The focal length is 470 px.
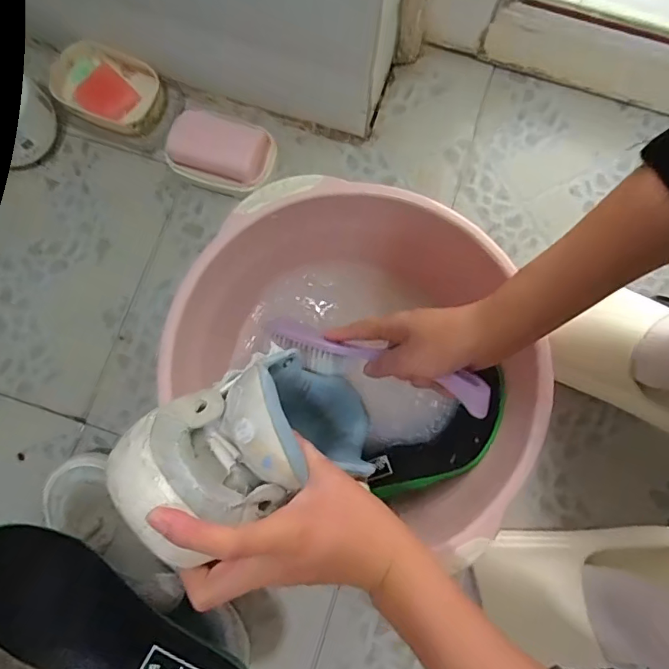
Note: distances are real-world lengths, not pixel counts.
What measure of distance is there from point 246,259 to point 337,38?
0.712ft

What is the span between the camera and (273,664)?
468 millimetres

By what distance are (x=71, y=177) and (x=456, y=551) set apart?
55.9 cm

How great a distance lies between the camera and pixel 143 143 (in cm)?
56.2

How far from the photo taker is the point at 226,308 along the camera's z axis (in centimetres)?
43.3

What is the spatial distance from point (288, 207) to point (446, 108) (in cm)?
29.6

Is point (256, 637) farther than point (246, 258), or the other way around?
point (256, 637)

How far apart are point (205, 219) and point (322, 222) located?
0.590 feet

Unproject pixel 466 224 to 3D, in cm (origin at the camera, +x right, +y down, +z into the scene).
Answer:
(11.1, -9.3, 39.8)

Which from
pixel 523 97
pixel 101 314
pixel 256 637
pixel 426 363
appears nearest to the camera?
pixel 426 363

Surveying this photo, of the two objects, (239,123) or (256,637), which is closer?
(256,637)

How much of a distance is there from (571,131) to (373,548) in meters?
0.540

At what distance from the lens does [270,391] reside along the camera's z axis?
312 mm

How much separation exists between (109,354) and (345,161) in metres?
0.345

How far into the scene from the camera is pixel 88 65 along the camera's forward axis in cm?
56.0

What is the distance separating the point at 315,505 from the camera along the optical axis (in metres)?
0.286

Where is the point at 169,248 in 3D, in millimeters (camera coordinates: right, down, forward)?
(-188, -99, 540)

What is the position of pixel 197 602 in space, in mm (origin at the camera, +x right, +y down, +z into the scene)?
(-76, 149, 262)

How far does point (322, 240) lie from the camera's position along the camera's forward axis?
17.99 inches

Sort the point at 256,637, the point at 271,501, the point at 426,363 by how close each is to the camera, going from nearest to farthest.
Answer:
the point at 271,501, the point at 426,363, the point at 256,637

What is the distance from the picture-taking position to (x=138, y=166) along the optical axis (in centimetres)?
55.6

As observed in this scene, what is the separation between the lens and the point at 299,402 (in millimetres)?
446

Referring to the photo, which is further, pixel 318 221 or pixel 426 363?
pixel 318 221
